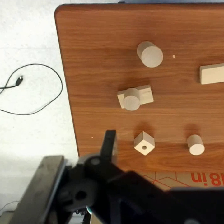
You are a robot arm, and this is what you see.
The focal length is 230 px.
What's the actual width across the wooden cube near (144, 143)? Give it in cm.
4.0 cm.

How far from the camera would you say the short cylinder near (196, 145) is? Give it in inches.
17.3 in.

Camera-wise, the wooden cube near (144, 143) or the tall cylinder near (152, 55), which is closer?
The tall cylinder.

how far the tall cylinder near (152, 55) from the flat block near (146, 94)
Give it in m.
0.091 m.

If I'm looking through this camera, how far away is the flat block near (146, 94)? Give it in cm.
40.3 cm.

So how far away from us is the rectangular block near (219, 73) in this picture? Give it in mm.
384 mm.

